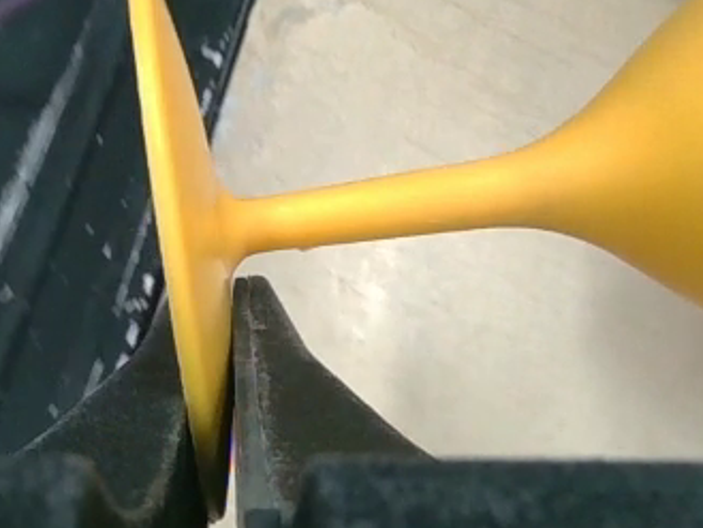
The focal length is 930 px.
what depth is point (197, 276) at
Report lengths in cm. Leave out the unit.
10.0
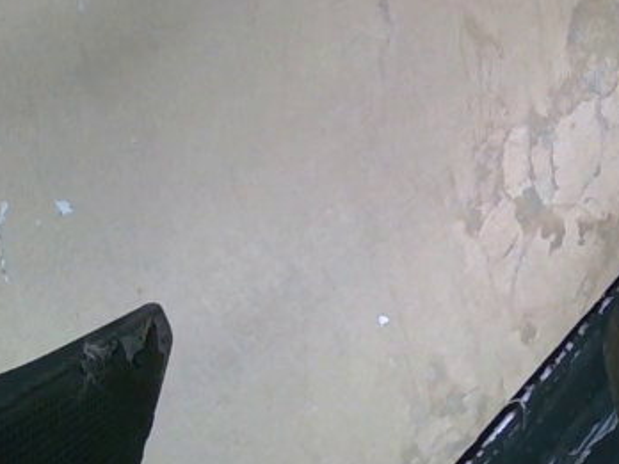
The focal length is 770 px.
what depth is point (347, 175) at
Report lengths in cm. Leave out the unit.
38.8
